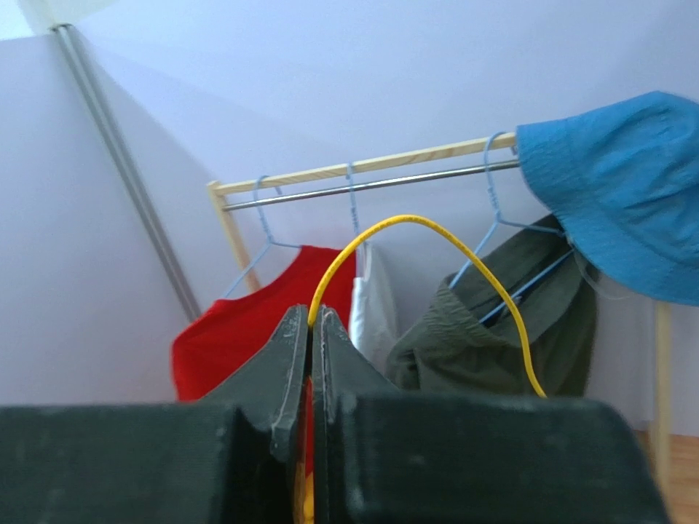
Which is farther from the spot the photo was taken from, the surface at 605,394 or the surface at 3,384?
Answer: The surface at 605,394.
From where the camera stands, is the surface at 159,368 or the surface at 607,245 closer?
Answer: The surface at 607,245.
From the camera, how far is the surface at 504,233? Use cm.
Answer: 78.5 cm.
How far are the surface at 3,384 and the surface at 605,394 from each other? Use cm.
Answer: 104.2 cm.
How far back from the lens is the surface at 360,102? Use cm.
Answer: 75.6 cm.
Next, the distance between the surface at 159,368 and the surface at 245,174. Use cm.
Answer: 49.2 cm.
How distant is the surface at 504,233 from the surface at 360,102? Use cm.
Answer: 31.4 cm.
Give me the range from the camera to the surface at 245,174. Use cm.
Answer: 90.3 cm.
